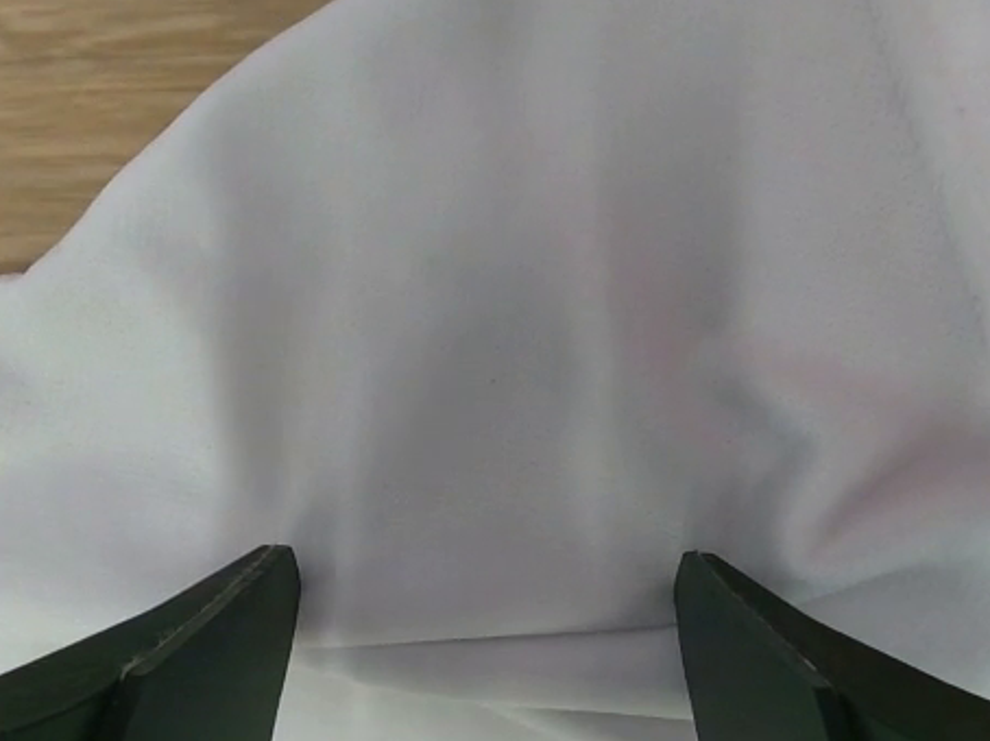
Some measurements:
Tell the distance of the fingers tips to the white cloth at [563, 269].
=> 5.4 cm
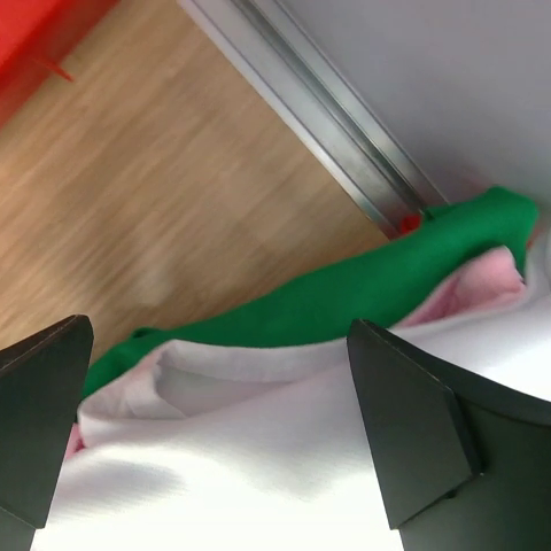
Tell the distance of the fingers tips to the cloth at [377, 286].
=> 7.0 cm
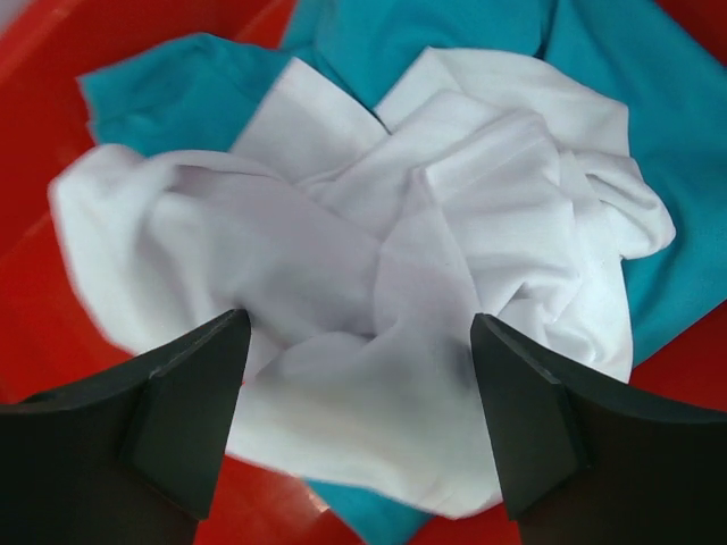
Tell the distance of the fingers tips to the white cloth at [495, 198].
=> 7.4 cm
